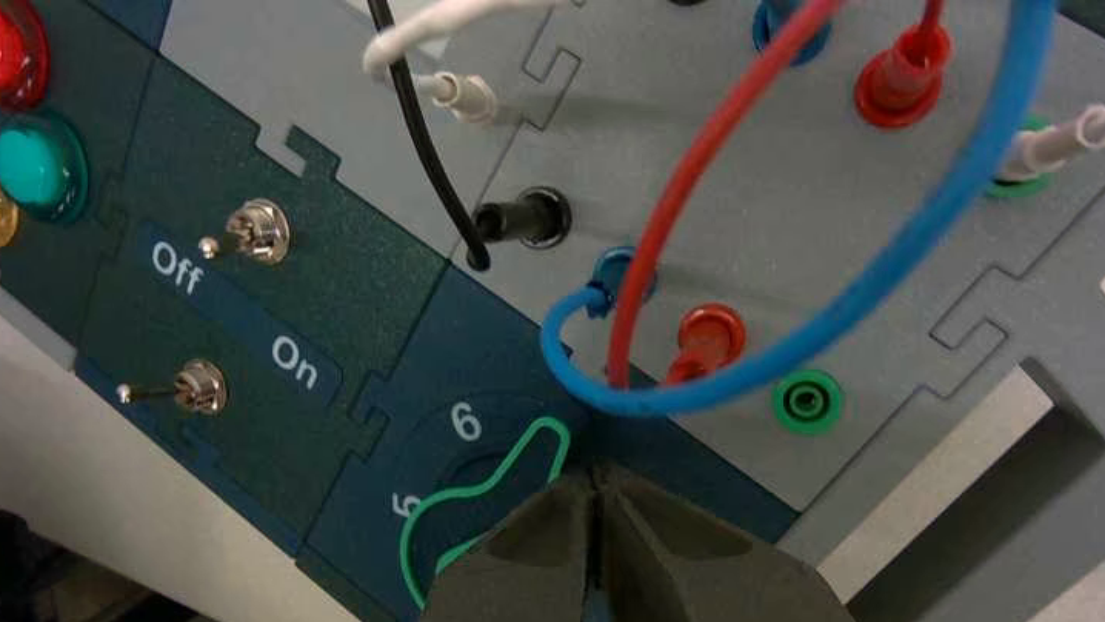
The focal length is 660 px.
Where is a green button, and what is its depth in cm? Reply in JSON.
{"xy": [31, 173], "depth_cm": 18.6}
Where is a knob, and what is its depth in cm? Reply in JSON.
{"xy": [259, 230], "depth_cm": 16.8}
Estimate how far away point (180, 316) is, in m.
0.191
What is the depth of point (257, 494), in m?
0.198
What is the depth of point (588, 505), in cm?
11.5
